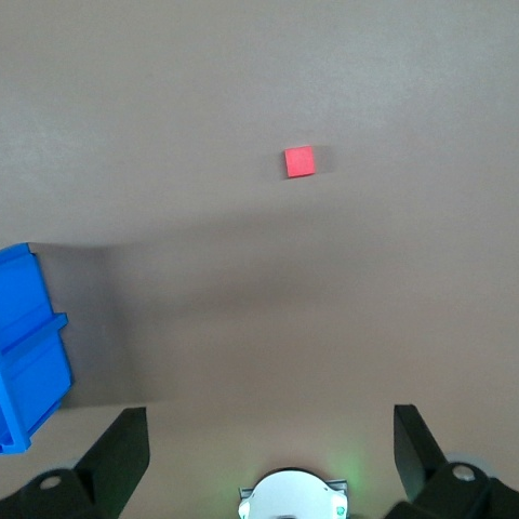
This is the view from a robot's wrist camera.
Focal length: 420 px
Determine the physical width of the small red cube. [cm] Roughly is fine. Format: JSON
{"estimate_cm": 3}
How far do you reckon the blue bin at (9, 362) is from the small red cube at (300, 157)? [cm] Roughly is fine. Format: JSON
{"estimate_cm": 45}
